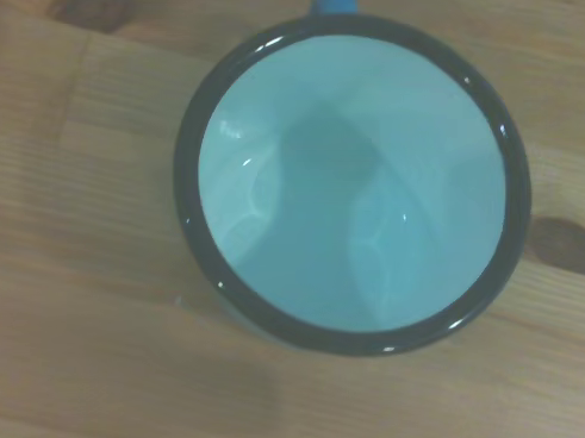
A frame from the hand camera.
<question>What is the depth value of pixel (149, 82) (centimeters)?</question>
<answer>26.6 cm</answer>
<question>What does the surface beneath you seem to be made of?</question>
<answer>It seems to be made of light-coloured wood, with visible grain and knots.</answer>
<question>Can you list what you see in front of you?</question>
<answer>I can see a mug with a dark rim, a pale blue-green inside and a bit of blue handle, sitting on a wooden surface.</answer>
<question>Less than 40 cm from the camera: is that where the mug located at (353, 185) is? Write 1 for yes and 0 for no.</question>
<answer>1</answer>
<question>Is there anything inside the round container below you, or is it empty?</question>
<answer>It looks empty.</answer>
